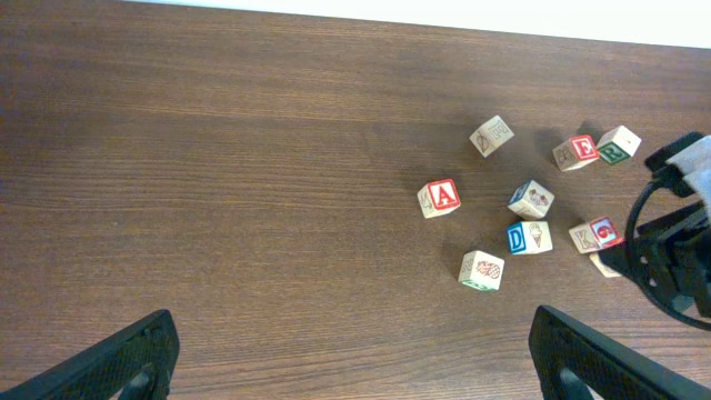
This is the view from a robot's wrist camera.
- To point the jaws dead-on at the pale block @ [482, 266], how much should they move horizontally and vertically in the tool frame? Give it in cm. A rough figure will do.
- Right: 12 centimeters; down: 14 centimeters.
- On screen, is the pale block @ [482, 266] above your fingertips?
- Yes.
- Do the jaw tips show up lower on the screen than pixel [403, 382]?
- No.
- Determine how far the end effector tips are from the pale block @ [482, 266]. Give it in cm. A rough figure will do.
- Approximately 29 centimeters.
